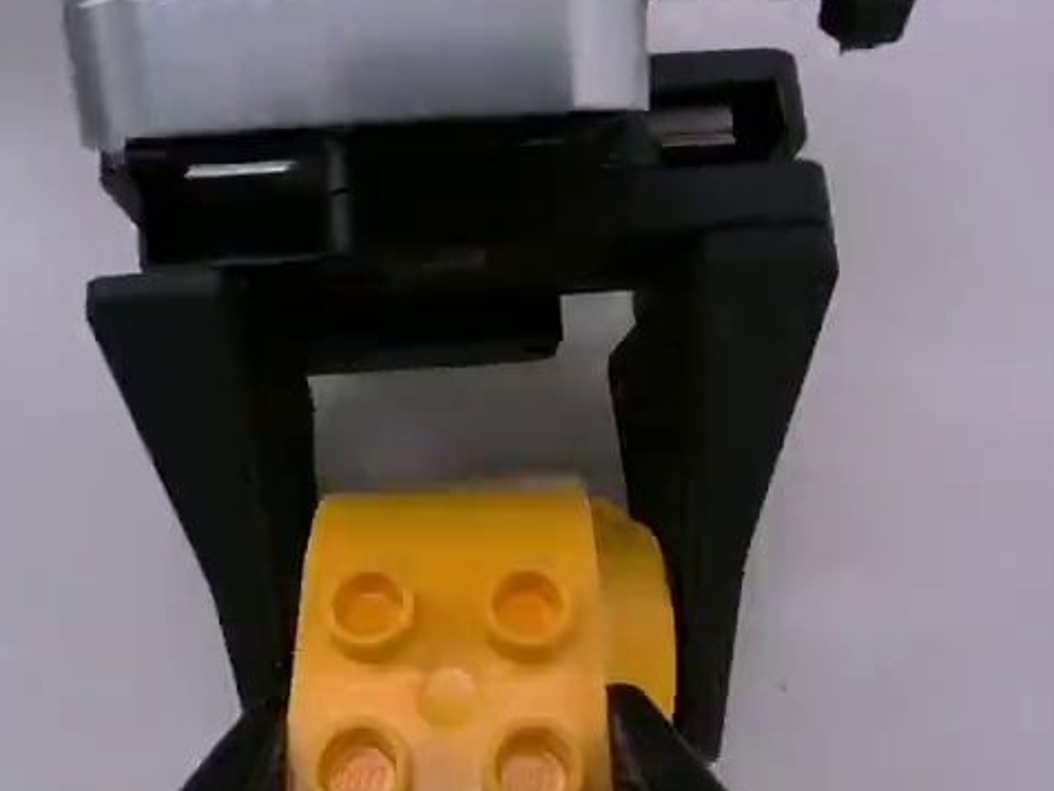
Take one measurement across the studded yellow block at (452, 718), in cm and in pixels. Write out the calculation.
True span ≈ 3.1 cm
Endpoints: (290, 701), (605, 734)
Apparent span = √((605 - 290)² + (734 - 701)²) = 317 px
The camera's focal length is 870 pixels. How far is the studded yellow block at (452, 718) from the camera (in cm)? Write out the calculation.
Distance = focal length × true span / apparent span = 870 × 3.1 / 317 = 8.5 cm
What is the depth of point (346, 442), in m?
0.178
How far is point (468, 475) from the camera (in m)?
0.173
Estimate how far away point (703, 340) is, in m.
0.115
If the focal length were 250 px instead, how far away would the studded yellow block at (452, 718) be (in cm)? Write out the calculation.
Distance = focal length × true span / apparent span = 250 × 3.1 / 317 = 2.4 cm
